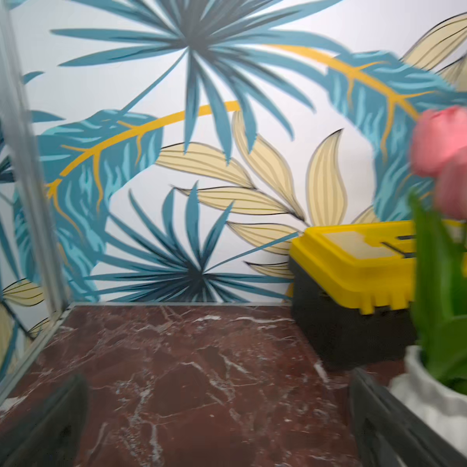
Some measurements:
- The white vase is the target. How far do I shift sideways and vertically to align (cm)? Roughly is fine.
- 17cm to the right, then 10cm down
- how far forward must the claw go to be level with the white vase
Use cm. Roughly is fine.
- 5cm
